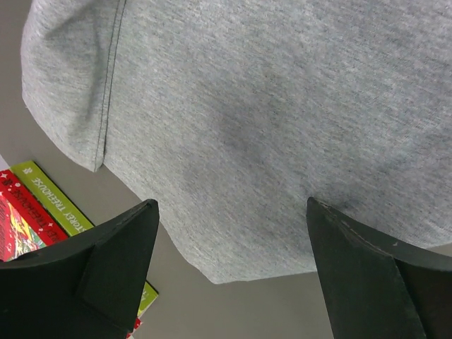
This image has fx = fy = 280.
| approach-axis distance from fingertips to the red book near [21, 199] | 6 cm |
| fingers to the grey cloth near [233, 111] forward along the tool axis | 4 cm |
| the red book near [21, 199] L/R of the gripper | left |
